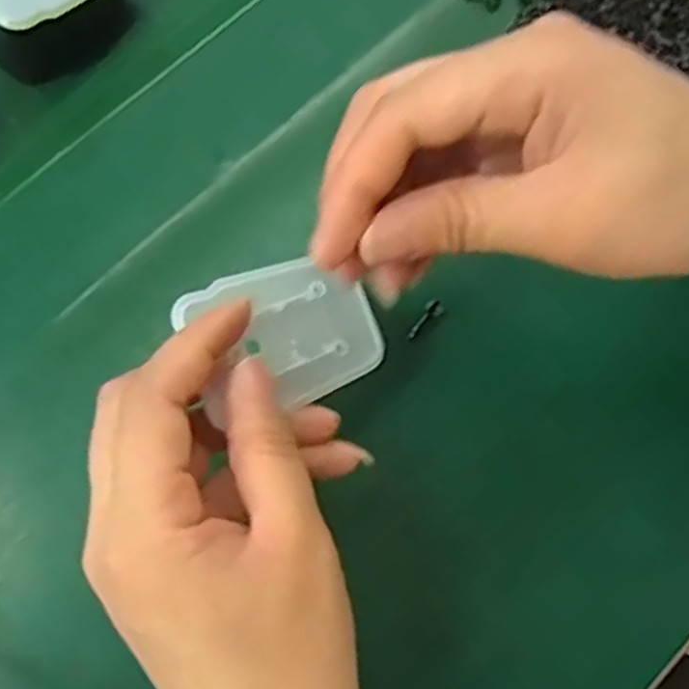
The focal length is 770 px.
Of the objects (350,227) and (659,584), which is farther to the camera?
(659,584)

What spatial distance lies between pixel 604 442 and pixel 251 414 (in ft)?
0.533

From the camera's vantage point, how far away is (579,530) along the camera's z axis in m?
0.310

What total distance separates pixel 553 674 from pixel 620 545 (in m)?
0.055

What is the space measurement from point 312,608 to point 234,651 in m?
0.023

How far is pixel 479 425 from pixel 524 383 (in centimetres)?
2.4

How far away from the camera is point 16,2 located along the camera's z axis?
0.277 m

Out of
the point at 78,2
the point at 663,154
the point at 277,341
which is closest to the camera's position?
the point at 663,154

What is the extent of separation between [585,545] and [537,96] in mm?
190

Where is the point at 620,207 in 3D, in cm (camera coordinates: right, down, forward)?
(6.8, -3.4, 19.3)

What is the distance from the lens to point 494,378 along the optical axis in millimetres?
312

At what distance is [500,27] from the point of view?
1.100 ft

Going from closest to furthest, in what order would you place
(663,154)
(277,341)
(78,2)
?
(663,154)
(277,341)
(78,2)

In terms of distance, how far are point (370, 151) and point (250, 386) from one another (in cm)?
7.3

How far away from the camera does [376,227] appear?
8.20 inches

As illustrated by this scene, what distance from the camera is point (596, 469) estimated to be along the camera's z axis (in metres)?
0.312

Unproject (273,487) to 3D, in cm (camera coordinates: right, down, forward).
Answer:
(-1.9, 3.8, 20.5)

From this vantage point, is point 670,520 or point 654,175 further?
point 670,520

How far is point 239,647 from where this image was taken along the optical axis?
18.4 cm

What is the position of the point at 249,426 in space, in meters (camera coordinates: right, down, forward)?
(-0.026, 0.023, 0.213)

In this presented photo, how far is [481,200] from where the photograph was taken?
205mm

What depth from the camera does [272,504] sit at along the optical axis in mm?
202

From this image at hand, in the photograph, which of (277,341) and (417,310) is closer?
(277,341)
